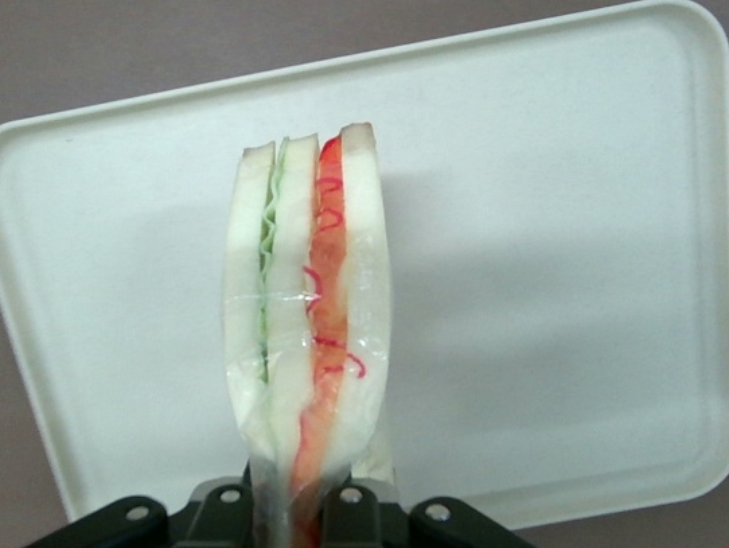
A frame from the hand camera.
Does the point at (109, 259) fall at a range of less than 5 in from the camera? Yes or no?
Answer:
No.
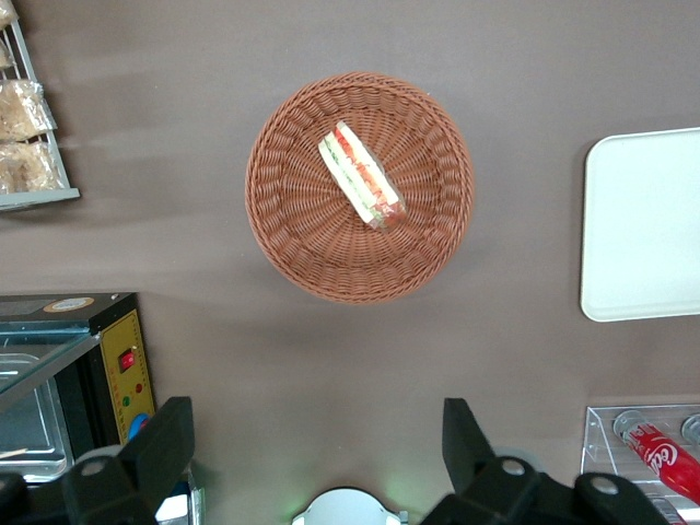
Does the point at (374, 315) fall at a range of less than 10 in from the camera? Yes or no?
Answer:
No.
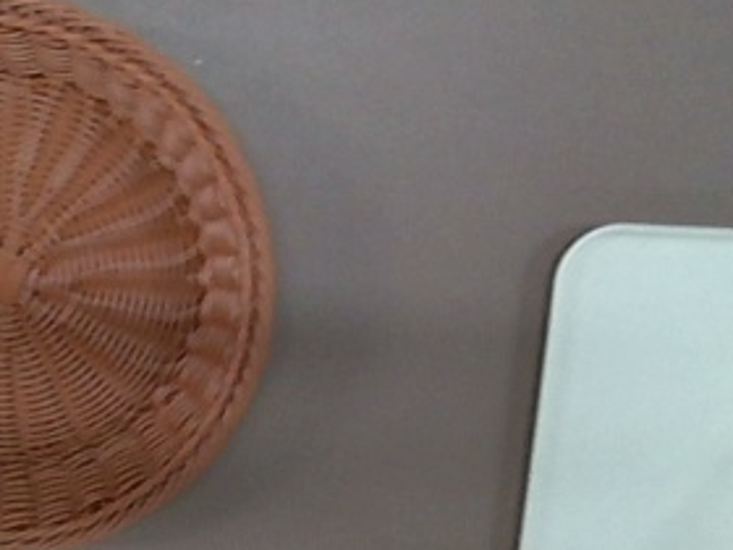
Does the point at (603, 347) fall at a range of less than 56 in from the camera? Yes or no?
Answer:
Yes.
